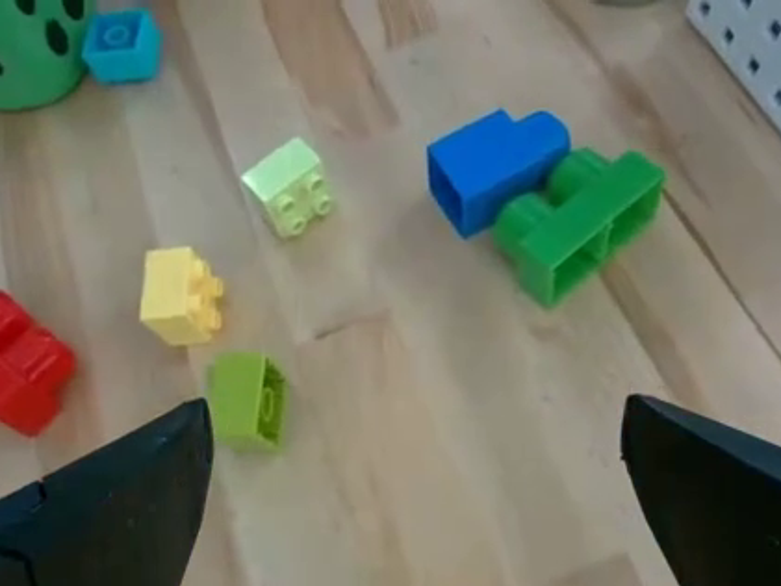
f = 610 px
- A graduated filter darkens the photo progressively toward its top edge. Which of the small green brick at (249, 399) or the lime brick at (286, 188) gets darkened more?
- the lime brick
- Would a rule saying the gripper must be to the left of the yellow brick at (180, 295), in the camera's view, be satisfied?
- no
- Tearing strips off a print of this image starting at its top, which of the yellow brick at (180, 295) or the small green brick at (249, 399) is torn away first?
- the yellow brick
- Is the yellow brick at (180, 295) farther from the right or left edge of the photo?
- right
